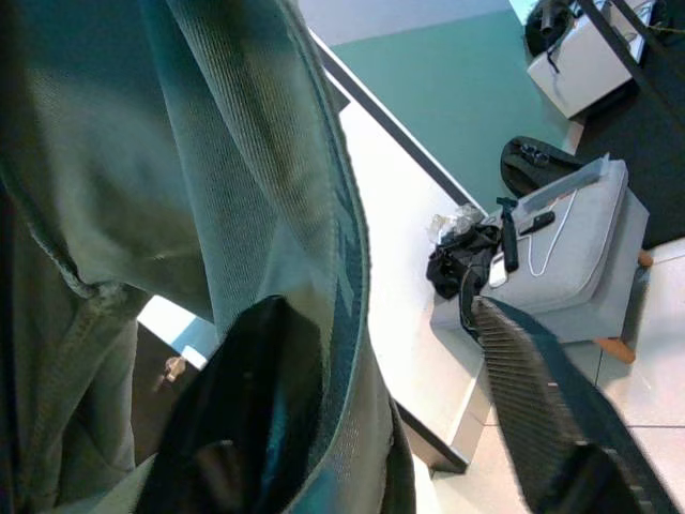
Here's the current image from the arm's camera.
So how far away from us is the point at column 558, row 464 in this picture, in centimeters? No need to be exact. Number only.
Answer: 7
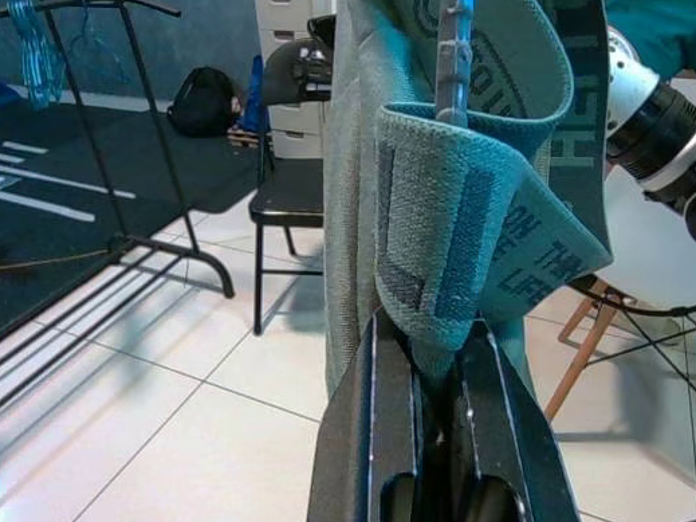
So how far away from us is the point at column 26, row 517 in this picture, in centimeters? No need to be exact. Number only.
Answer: 103
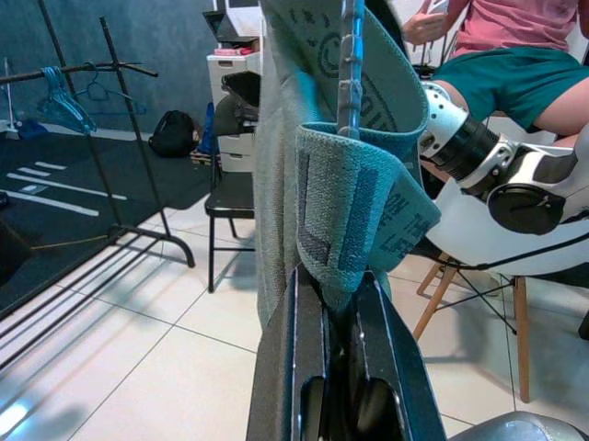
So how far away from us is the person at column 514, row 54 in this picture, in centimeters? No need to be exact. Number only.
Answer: 94
